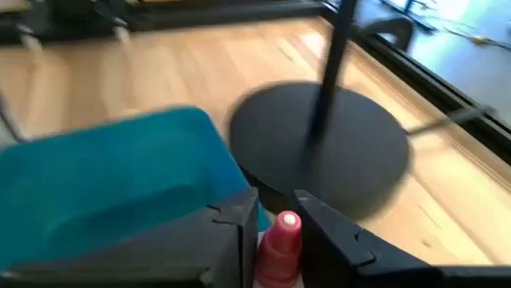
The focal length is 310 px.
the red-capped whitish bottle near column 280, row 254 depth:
8.4 cm
